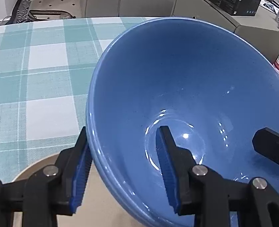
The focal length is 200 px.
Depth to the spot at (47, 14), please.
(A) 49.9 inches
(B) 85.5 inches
A
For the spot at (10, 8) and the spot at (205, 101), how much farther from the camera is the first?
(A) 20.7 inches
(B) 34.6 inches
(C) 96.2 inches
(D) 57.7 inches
B
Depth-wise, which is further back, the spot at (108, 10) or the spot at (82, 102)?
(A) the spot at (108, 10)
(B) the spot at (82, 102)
A
